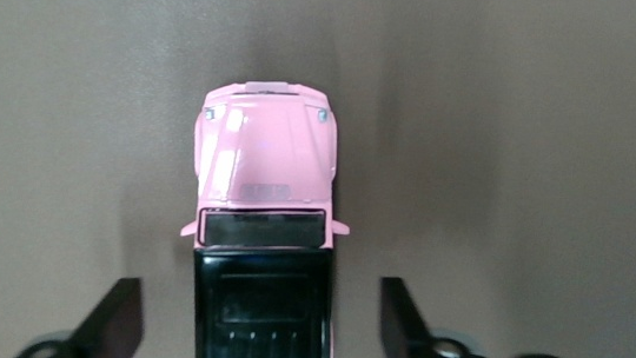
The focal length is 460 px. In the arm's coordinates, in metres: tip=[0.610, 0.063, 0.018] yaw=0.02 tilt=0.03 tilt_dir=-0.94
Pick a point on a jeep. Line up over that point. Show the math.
Jeep: at (265, 186)
Going straight down, the gripper lands at: (261, 291)
Offset right in the picture ≈ 0.003 m
Offset up in the picture ≈ 0.041 m
Picture right, in the arm's axes = (cos(yaw), sin(yaw)) = (cos(0.02), sin(0.02)) = (1.000, 0.020)
Picture up, in the arm's axes = (-sin(yaw), cos(yaw)) = (-0.020, 1.000)
Move = offset right × picture right + offset up × picture up = 0.003 × (1.000, 0.020) + 0.041 × (-0.020, 1.000) = (0.002, 0.041) m
New position = tip + move = (0.610, 0.063) + (0.002, 0.041) = (0.612, 0.104) m
Distance to move = √(0.002² + 0.041²) = 0.041 m
Lined up before moving (within 0.02 m)? 0.041 ≥ 0.02, so no
